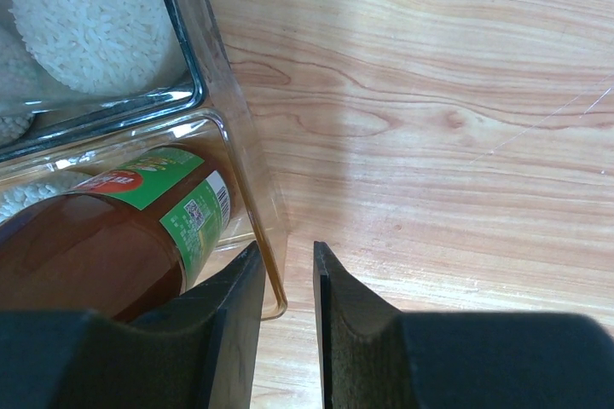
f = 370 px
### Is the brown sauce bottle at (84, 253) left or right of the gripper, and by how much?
left 2.0 in

